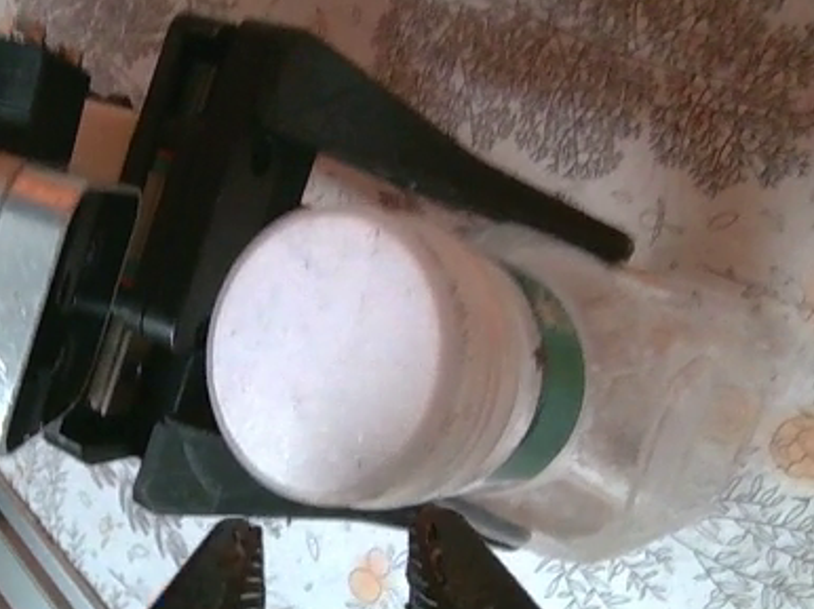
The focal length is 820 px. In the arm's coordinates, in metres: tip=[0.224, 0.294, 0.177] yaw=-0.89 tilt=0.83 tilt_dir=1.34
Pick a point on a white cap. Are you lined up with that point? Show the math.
White cap: pixel (351, 355)
Where the gripper would land if it went straight down: (502, 506)
Gap right in the picture ≈ 0.001 m
Gap up in the picture ≈ 0.024 m
Picture right, in the arm's axes = (cos(yaw), sin(yaw)) = (cos(-0.89), sin(-0.89)) = (0.629, -0.777)
Picture up, in the arm's axes = (-sin(yaw), cos(yaw)) = (0.777, 0.629)
Move = gap right × picture right + gap up × picture up = 0.001 × (0.629, -0.777) + 0.024 × (0.777, 0.629) = (0.019, 0.014) m
New position = tip + move = (0.224, 0.294) + (0.019, 0.014) = (0.243, 0.308) m
Length of the move = √(0.019² + 0.014²) = 0.024 m
Lined up (within 0.02 m)? 0.024 ≥ 0.02, so no
